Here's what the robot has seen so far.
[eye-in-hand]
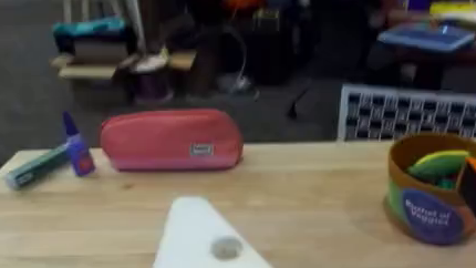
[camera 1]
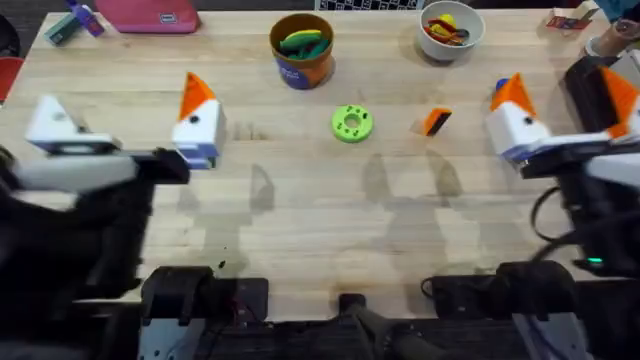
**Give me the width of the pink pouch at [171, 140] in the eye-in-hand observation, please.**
roughly 10.1 cm

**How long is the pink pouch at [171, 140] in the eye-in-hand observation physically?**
roughly 24.2 cm

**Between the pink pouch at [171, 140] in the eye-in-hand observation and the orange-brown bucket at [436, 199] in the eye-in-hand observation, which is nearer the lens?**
the orange-brown bucket

